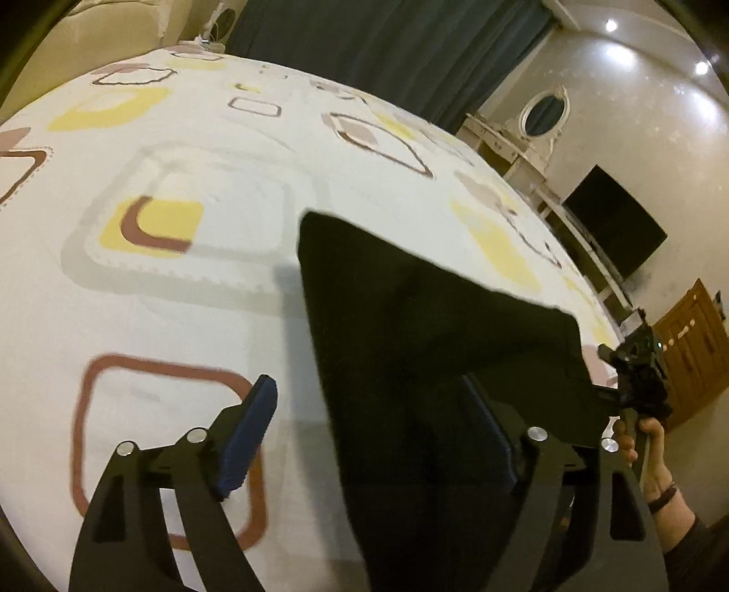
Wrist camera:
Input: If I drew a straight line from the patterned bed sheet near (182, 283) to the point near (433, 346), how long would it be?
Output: 17.5 cm
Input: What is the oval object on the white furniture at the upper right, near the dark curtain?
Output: a mirror
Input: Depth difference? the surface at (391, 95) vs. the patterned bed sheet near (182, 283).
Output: 215.9 cm
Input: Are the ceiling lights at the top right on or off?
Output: on
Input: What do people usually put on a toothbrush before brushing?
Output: toothpaste
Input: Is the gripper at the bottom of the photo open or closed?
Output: open
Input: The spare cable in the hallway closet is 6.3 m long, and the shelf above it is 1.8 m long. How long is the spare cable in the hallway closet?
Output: 6.3 m
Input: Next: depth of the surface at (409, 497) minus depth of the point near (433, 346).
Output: -7.5 cm
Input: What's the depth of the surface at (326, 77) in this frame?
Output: 200.8 cm
